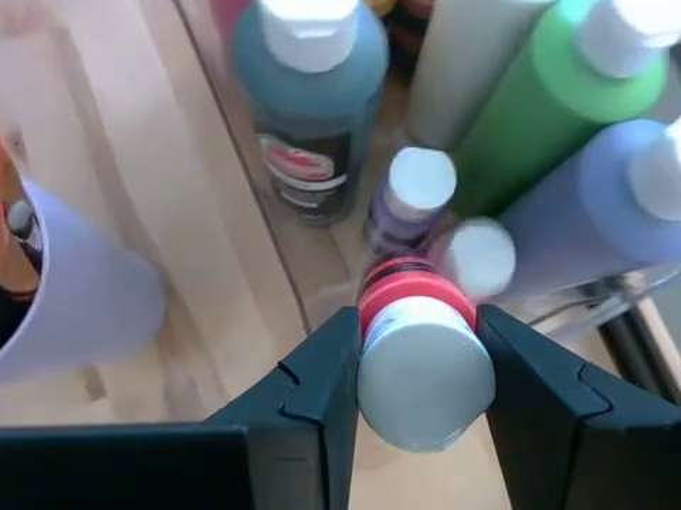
Tell me how far into the scene the white cap at <420, 371> sits, measured from the camera. Give it in mm. -> 84 millimetres
Camera distance of the surface at <610, 380> (mm)? -> 66 millimetres
Which of these is closer to the viewer: the surface at <605, 194> or the surface at <205, 114>? -> the surface at <605, 194>
The surface at <84, 312> — depth (mm)? -> 172 millimetres
Depth estimate for the surface at <588, 31>, please. Give it in mm. -> 139 millimetres
Calculate the distance from the surface at <162, 24> to the white cap at <420, 371>. Give it in mm. -> 303 millimetres
Compare the surface at <291, 149> with the surface at <162, 24>: which one is closer to the camera? -> the surface at <291, 149>
